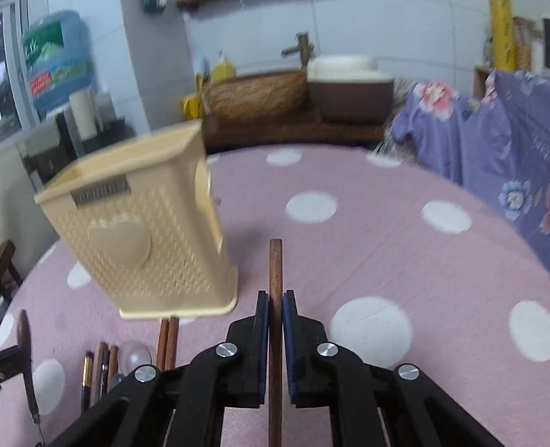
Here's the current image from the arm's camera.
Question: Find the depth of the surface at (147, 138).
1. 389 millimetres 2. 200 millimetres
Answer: 2

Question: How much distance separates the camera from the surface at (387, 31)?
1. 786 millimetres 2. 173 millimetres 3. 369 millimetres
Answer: 1

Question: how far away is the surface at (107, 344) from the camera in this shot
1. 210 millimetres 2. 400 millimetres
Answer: 1

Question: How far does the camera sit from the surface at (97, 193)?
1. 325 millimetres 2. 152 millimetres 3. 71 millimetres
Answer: 2

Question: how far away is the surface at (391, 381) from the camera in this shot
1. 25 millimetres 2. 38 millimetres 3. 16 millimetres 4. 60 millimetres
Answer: 4

